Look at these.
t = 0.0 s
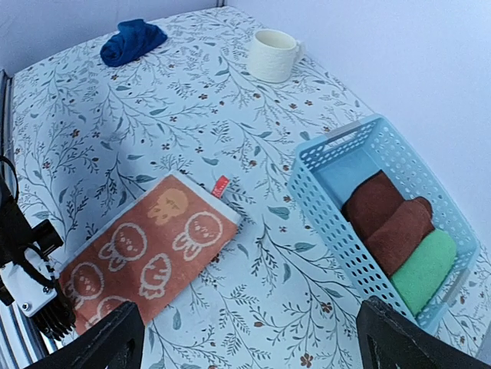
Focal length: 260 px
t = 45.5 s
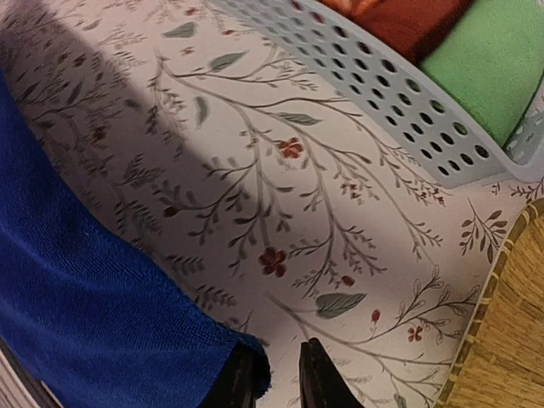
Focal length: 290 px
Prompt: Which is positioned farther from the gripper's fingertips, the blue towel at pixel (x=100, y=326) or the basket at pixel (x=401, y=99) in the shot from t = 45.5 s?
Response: the blue towel

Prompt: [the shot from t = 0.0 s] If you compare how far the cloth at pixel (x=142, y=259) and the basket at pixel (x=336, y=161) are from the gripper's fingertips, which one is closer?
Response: the cloth

